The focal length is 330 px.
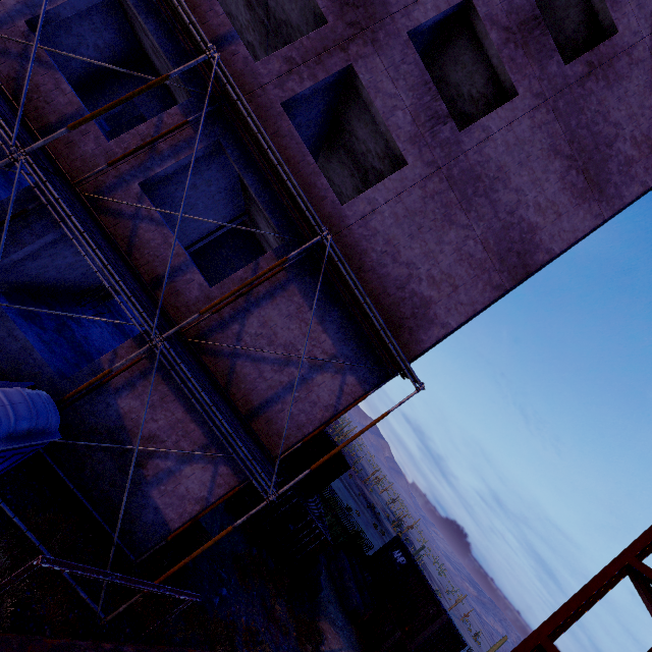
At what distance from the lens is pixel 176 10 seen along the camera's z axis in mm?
6891

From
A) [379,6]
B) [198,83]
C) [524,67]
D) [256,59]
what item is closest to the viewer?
[198,83]

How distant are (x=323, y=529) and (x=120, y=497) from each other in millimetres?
11473

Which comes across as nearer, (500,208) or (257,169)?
(257,169)

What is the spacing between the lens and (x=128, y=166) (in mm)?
7645

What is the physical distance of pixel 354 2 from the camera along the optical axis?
27.5 feet

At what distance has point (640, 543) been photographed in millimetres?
11273

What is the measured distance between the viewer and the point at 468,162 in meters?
9.16

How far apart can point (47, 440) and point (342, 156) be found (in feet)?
41.1

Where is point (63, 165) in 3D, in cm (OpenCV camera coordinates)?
(-596, -365, 741)

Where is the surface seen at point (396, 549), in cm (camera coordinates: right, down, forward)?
(484, 1527, 2227)

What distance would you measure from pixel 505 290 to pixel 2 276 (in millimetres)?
13847

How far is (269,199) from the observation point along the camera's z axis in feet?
27.0

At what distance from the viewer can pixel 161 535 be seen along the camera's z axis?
817cm

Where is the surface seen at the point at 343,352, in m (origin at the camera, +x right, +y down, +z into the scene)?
(0.48, 0.73, 8.78)

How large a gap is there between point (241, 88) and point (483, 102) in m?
8.07

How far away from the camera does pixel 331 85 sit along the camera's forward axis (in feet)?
31.8

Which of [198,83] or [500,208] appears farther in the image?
[500,208]

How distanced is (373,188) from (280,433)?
694 centimetres

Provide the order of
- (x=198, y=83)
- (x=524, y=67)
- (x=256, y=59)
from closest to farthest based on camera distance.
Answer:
(x=198, y=83) → (x=524, y=67) → (x=256, y=59)

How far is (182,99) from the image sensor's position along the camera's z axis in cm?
1238

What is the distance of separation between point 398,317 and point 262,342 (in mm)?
3763
